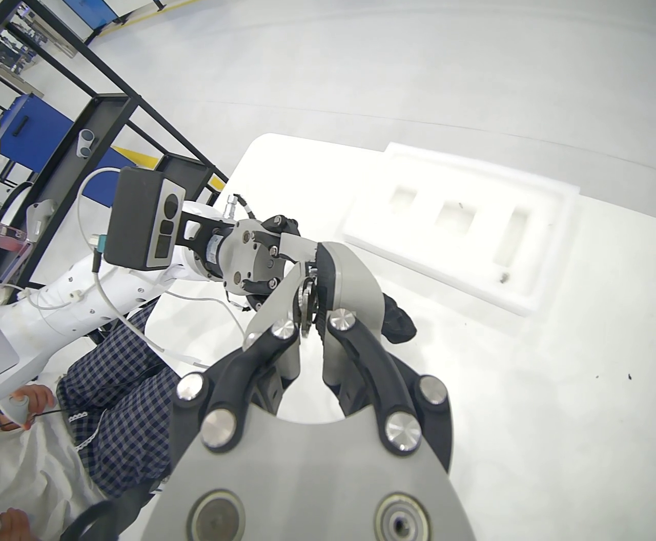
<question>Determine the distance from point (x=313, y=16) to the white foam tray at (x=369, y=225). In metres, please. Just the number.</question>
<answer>2.34</answer>
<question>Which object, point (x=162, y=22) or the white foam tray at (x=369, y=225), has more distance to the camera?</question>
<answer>point (x=162, y=22)</answer>
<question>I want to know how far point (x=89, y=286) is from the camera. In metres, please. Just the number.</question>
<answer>0.27</answer>
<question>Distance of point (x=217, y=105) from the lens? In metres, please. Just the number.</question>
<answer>1.83</answer>
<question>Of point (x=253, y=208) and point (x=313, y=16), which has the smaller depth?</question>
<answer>point (x=253, y=208)</answer>
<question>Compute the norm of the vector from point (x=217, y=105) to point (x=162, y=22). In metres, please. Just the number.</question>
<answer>2.47</answer>
